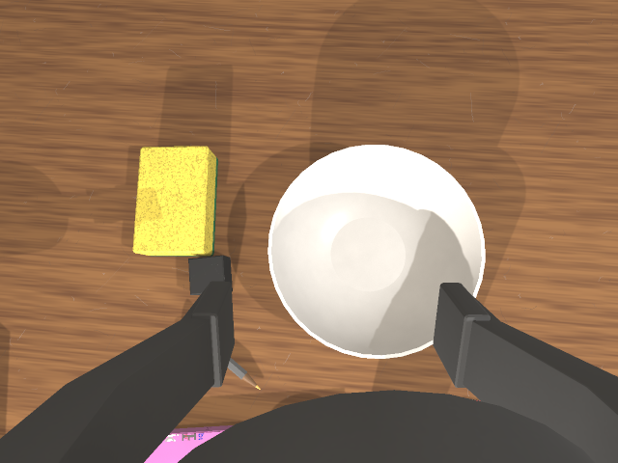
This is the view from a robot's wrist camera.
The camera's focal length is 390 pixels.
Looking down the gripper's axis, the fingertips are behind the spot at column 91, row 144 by 344 millimeters.
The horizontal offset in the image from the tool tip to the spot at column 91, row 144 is 256 millimeters left.
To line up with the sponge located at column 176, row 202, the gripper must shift left.
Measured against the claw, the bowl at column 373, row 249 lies right.
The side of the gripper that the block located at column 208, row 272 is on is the left.
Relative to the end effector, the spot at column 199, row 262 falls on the left.
